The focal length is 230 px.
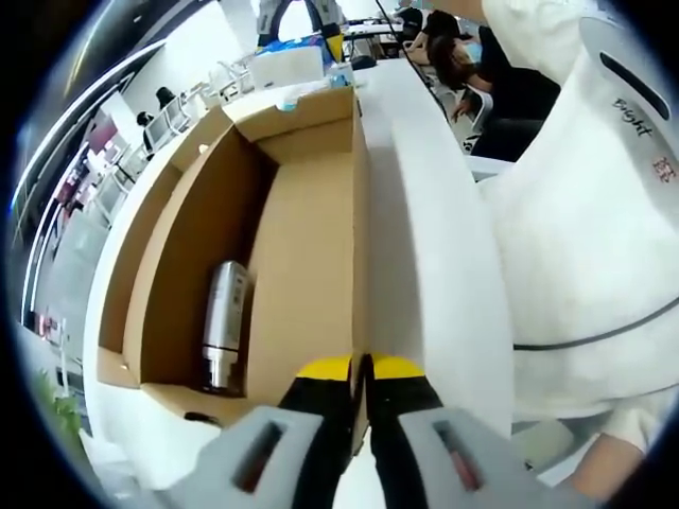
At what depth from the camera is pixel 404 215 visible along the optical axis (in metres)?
0.215

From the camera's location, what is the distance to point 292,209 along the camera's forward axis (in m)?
0.240

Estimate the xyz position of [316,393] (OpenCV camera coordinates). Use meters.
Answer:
(-0.015, 0.051, 0.073)

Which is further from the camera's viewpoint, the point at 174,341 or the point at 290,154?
the point at 290,154

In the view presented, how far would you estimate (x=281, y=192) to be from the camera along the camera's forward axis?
0.258 meters

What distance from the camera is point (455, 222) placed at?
201 mm

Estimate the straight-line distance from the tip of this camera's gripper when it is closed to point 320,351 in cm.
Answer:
5.4

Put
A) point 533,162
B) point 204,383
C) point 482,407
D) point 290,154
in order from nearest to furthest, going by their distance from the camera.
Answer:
1. point 482,407
2. point 204,383
3. point 533,162
4. point 290,154

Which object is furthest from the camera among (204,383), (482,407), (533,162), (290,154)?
(290,154)

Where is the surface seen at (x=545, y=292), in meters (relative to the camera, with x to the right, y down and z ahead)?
(0.157, 0.028, 0.134)

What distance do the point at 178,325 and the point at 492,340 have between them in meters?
0.264

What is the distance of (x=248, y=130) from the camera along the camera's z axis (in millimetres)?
228

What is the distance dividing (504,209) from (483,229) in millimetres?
42

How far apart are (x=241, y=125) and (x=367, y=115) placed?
206 millimetres

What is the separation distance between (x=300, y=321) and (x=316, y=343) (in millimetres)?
24

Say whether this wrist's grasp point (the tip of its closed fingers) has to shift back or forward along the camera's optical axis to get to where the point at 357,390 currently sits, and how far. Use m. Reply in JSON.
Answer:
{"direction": "back", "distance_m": 0.039}

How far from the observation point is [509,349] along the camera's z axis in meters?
0.140

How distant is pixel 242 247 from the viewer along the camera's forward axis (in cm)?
23.9

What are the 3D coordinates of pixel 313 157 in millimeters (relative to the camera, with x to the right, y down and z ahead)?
(-54, -132, 269)

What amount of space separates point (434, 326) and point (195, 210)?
240 millimetres

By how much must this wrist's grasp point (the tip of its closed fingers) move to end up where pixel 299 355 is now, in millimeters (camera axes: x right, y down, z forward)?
(-43, 29, 43)

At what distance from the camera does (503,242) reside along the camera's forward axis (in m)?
0.184

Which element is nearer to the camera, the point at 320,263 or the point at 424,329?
the point at 424,329

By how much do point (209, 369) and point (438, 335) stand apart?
201 mm

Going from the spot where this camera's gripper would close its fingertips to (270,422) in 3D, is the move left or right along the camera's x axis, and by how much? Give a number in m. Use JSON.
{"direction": "left", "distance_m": 0.025}

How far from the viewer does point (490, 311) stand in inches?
6.22

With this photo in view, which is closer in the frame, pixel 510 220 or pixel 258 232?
pixel 510 220
